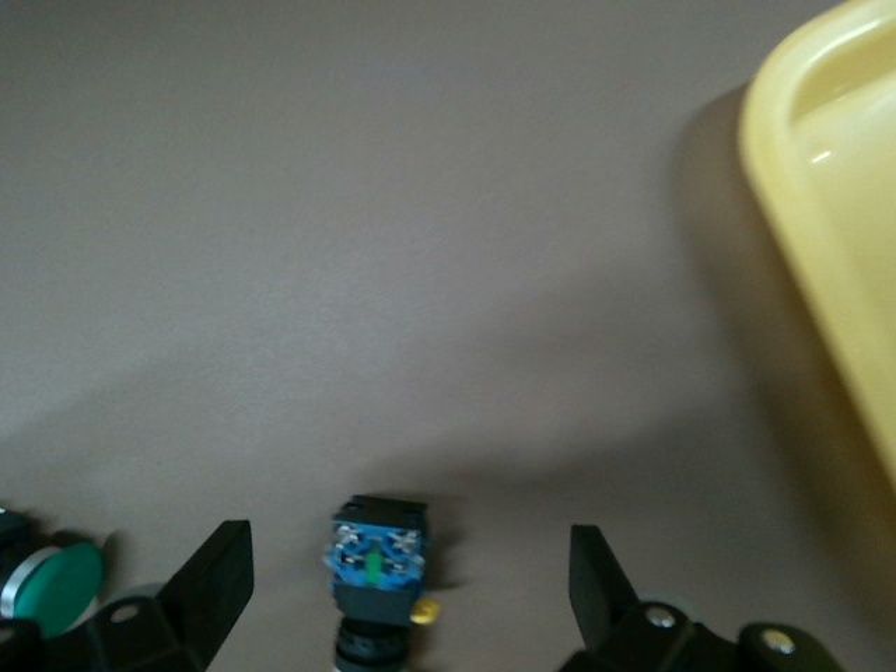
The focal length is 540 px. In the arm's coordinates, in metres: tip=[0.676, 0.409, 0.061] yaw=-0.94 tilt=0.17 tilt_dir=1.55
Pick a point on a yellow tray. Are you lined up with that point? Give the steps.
Yellow tray: pixel (819, 108)
Where the gripper would land: (444, 478)
Gap right in the image: about 0.145 m
Gap up in the image: about 0.144 m
Image right, in the arm's axes = (cos(yaw), sin(yaw)) = (cos(-0.94), sin(-0.94)) = (0.590, -0.808)
Image up, in the arm's axes = (-sin(yaw), cos(yaw)) = (0.808, 0.590)
Move = gap right * image right + gap up * image up = 0.145 * (0.590, -0.808) + 0.144 * (0.808, 0.590) = (0.202, -0.032) m
Goal = tip + move = (0.676, 0.409) + (0.202, -0.032) = (0.878, 0.377) m
Length of the move = sqrt(0.202^2 + (-0.032)^2) = 0.205 m
Lined up (within 0.02 m)? 0.205 >= 0.02, so no
